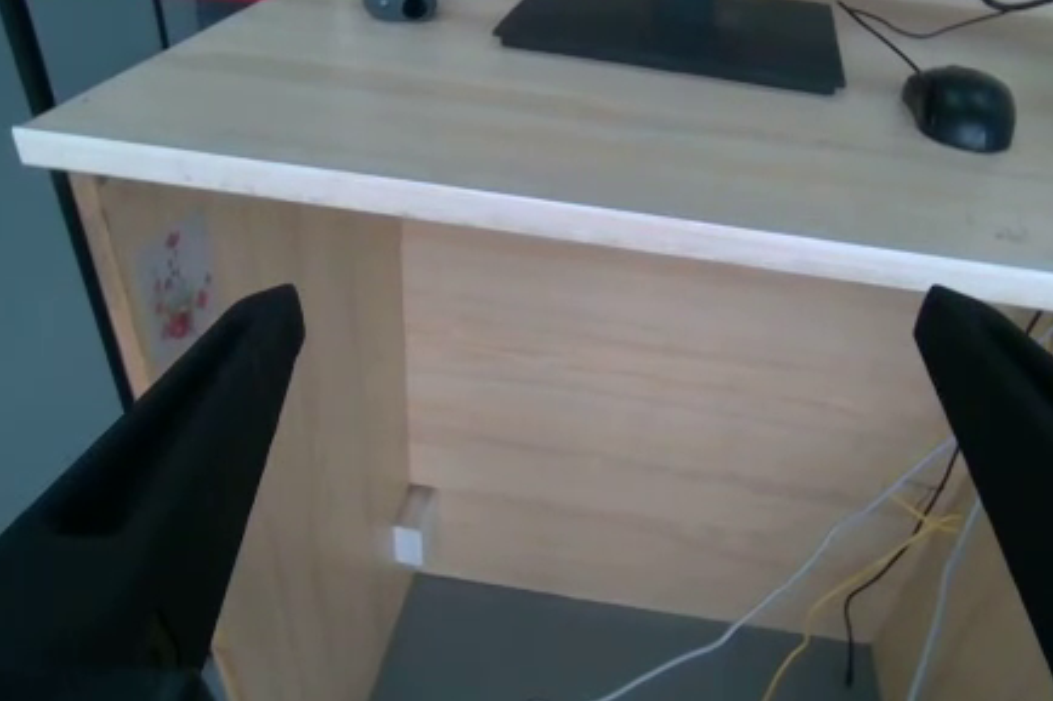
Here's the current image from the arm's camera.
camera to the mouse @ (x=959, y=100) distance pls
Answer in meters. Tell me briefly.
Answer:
The mouse @ (x=959, y=100) has a depth from the camera of 0.453 m.
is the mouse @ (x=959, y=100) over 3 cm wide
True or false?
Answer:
True
